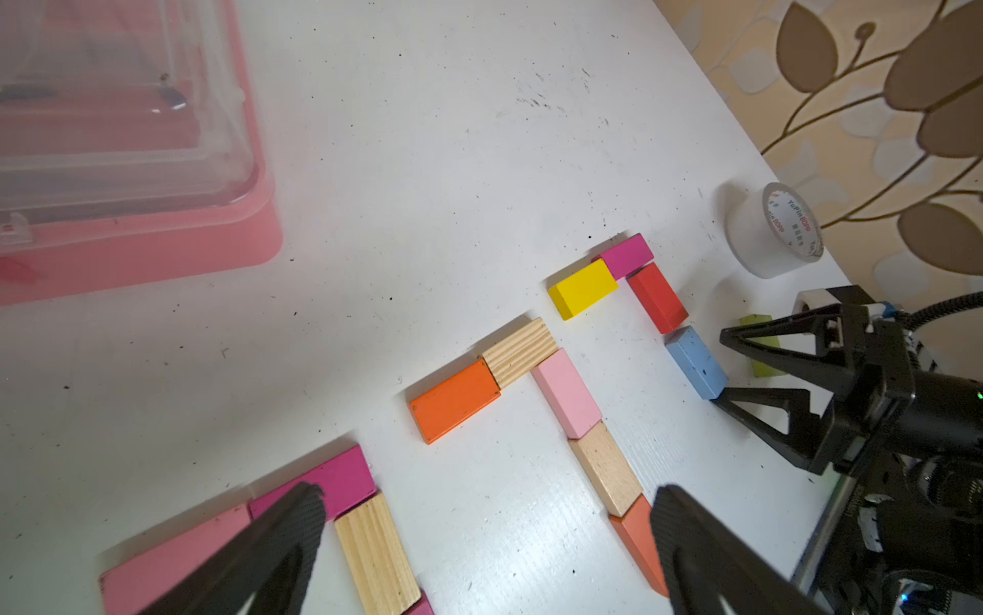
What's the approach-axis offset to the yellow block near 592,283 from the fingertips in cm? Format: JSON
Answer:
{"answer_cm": 21.8}
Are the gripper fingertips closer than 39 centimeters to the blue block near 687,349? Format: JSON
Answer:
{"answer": true}
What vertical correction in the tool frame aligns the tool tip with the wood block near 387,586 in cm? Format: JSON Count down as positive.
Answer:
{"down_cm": 13.0}
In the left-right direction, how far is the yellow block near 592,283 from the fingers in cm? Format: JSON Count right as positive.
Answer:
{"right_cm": 9.0}
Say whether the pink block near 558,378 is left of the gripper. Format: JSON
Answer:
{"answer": false}
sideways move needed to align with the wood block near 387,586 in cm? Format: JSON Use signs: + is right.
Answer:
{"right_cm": -5.8}
